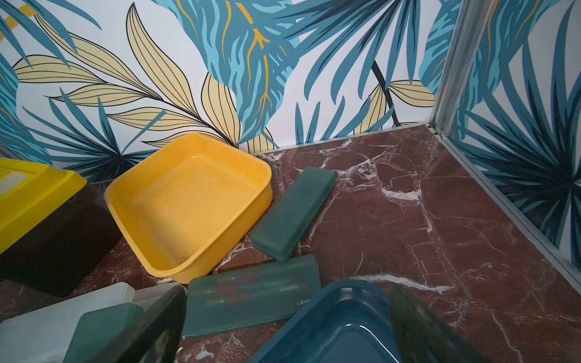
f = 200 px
Question: Approach-axis distance from fingertips to the blue tray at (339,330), please. Report lengths in centimetres.
Answer: 8.5

Question: Depth to the green case at (279,231), please. Report lengths in centimetres.
Answer: 31.6

Question: How far to the left or right of where the gripper is pointing is the blue tray in centimetres?
Answer: right by 6.6

Question: What direction, left or right, puts the gripper in line with the green case at (279,231)?
Answer: left

Question: Which way, up or down in the wrist camera picture, should the jaws move so they point straight at the blue tray?
Answer: down

